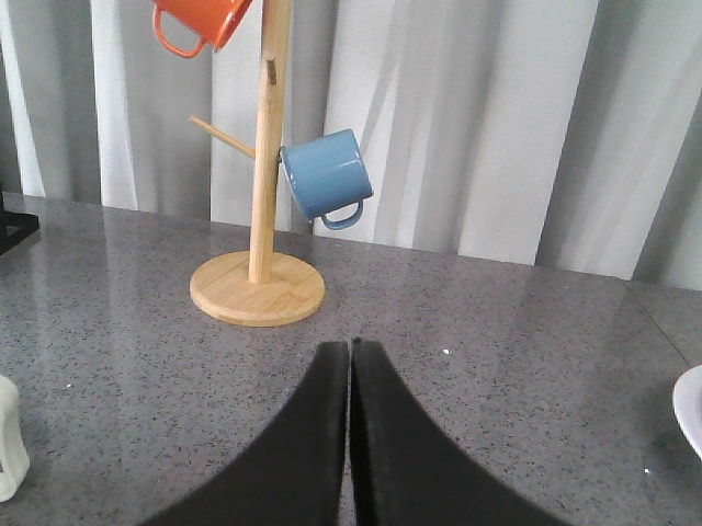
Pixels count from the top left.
Say the depth of point (265, 171). [centimetres] No need to be exact. Format: JSON Answer: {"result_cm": 48}
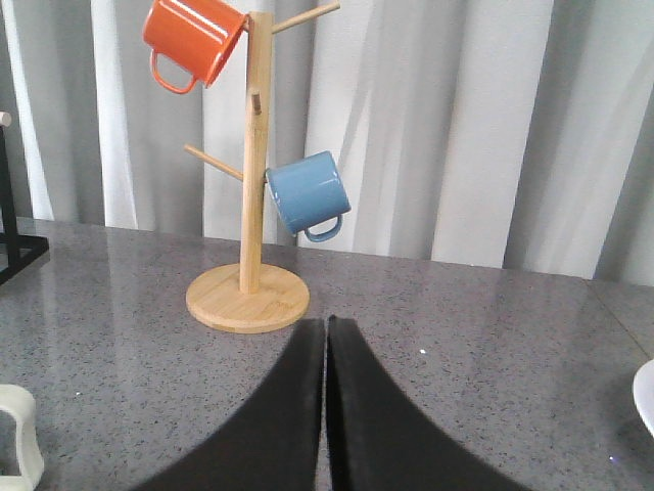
Say the depth of point (267, 175). [centimetres] No need to be exact. Format: JSON Answer: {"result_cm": 49}
